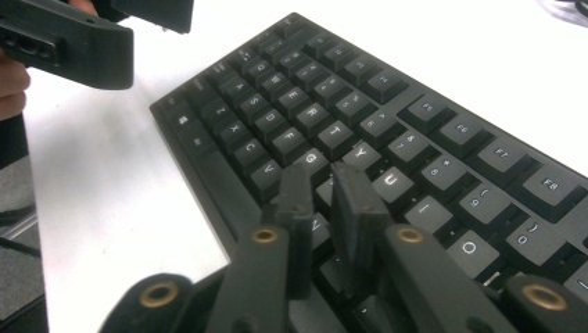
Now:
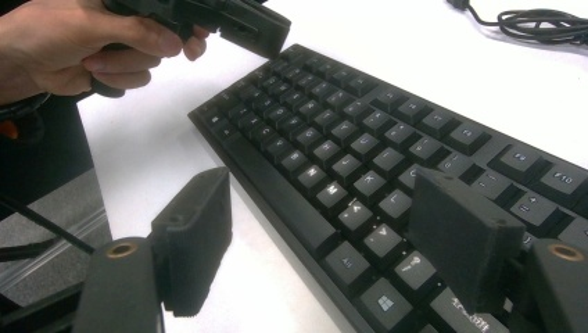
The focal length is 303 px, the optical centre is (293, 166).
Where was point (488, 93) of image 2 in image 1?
[561, 105]
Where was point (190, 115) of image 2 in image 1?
[153, 110]
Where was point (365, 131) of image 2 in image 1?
[391, 160]
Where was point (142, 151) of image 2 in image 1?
[91, 153]
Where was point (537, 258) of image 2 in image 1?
on the gripper
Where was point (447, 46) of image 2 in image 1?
[497, 27]
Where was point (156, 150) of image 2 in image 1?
[109, 152]
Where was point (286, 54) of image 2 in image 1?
[280, 28]
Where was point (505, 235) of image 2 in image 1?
on the gripper
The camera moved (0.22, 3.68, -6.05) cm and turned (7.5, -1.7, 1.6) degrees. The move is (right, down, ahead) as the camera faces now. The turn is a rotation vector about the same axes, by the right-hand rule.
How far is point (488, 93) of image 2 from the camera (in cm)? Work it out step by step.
Match in image 1: (561, 105)
Lens distortion: small
Without the rotation = (561, 105) rotated by (-7.5, 1.7, -1.6) degrees = (571, 137)
Parallax in x = 571 - 488 = 83 px
Pixels from centre = 571 - 293 = 278 px
Depth = (focal length * move right - pixels from centre * move ahead) / parallax = (303 * 0.22 - 278 * (-6.05)) / 83 = (66.66 - (-1681.9)) / 83 = 1748.56 / 83 = 21.1 cm
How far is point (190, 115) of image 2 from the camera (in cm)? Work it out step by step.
Match in image 1: (153, 110)
Lens distortion: small
Without the rotation = (153, 110) rotated by (-7.5, 1.7, -1.6) degrees = (165, 154)
Parallax in y = 154 - 115 = 39 px
Pixels from centre = 154 - 166 = -12 px
Depth = (focal length * move down - pixels from centre * move ahead) / parallax = (303 * 3.68 - (-12) * (-6.05)) / 39 = (1115.04 - 72.6) / 39 = 1042.44 / 39 = 26.7 cm
